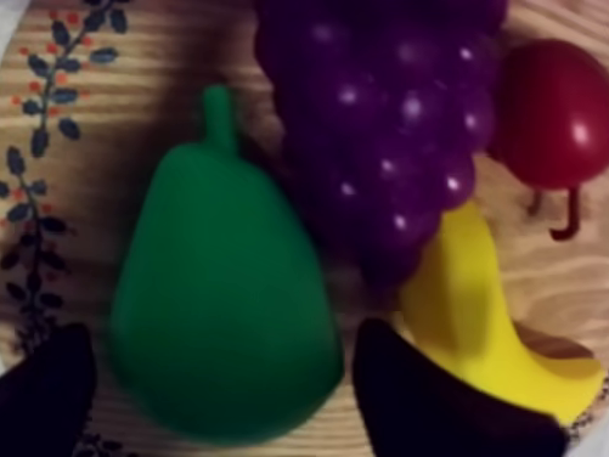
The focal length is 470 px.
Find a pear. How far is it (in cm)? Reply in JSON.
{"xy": [221, 317], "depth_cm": 10.2}
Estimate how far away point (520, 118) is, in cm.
11.5
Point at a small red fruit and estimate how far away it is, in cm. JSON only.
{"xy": [556, 114], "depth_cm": 10.6}
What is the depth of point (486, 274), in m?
0.126
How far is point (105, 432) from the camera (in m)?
0.155
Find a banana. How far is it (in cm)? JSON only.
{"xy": [477, 329], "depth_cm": 12.7}
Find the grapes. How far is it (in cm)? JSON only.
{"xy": [381, 108], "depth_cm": 9.5}
